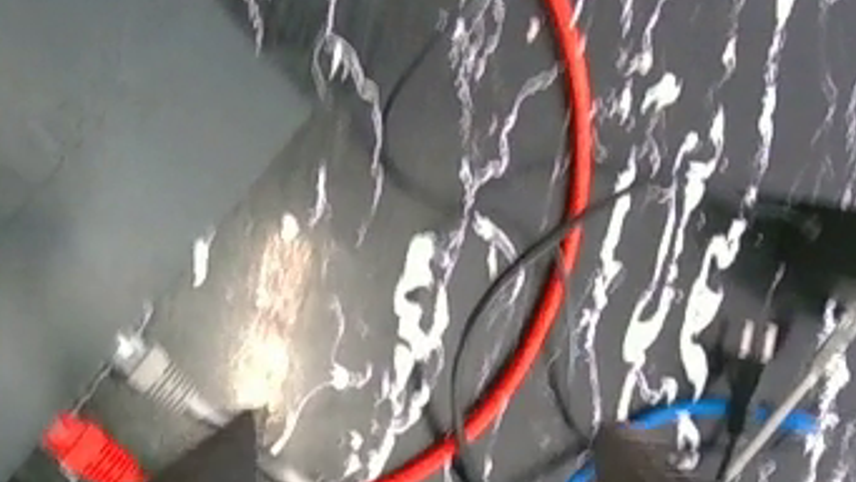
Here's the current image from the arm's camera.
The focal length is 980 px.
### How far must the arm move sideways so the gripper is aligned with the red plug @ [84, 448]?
Left: 10.1 cm

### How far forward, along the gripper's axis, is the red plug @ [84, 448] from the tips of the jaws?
6.8 cm

